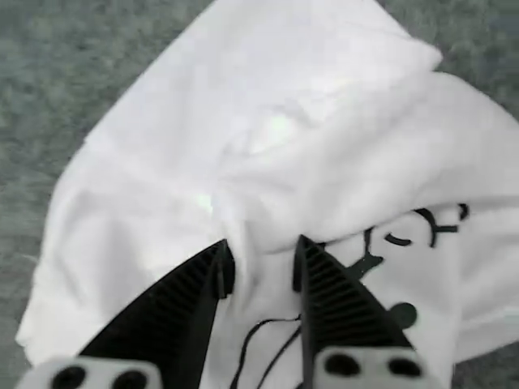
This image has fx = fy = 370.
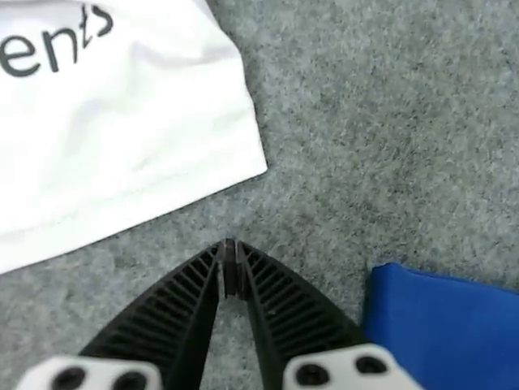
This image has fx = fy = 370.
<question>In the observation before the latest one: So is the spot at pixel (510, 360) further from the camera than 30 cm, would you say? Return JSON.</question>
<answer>{"value": false}</answer>
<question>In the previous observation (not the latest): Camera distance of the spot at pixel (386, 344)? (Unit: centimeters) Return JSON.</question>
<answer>{"value_cm": 8.1}</answer>
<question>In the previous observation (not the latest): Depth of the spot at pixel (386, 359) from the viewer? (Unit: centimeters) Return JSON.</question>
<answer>{"value_cm": 7.5}</answer>
